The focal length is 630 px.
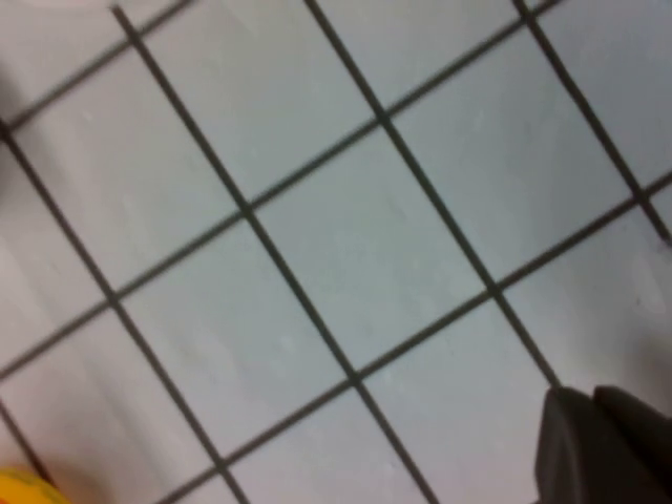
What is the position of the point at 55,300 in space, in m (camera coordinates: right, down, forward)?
(-0.098, 0.015, 0.230)

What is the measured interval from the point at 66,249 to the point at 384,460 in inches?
5.38

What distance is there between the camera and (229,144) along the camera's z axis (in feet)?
0.74

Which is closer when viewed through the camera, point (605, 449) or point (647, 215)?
point (605, 449)

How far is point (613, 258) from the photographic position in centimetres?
22.0

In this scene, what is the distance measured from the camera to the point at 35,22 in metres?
0.23

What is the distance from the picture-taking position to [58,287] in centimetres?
23.0

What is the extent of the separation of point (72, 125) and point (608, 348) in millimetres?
202

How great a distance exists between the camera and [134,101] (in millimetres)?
226

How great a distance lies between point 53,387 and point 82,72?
0.11 metres

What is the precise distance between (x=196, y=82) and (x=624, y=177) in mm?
152

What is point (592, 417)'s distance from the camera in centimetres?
9.9

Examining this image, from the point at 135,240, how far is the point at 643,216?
177 millimetres

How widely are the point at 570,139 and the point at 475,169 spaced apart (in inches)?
1.34

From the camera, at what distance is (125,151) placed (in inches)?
8.91

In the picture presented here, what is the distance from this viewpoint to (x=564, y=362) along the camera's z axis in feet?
0.72

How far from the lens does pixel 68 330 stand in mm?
231

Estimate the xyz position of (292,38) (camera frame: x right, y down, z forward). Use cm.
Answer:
(-1.2, -7.8, 22.4)

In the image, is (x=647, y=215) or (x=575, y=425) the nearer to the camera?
(x=575, y=425)

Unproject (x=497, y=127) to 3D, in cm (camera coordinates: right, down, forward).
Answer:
(5.9, -4.6, 22.1)
